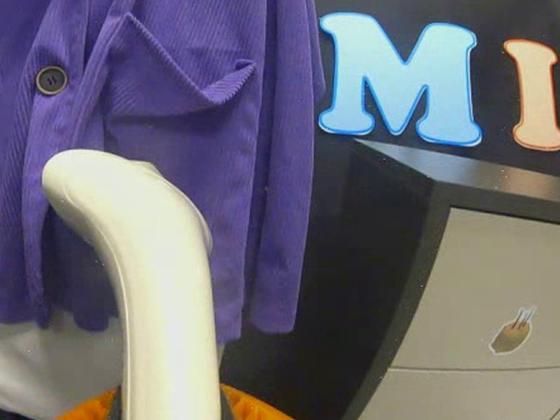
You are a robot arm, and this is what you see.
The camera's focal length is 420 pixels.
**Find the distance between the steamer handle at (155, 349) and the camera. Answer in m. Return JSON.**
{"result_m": 0.111}

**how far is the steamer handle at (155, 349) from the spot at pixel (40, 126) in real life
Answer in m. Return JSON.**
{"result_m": 0.193}

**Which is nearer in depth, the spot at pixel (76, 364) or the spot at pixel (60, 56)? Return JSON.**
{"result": "spot at pixel (60, 56)"}

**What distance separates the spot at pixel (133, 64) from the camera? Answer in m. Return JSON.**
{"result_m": 0.230}

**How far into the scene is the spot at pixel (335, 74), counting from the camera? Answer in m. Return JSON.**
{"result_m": 0.806}

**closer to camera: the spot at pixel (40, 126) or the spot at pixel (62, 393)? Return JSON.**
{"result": "spot at pixel (40, 126)"}

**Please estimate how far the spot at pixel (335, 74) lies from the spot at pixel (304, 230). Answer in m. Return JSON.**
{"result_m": 0.616}

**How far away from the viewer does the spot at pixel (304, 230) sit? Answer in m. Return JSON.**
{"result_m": 0.296}

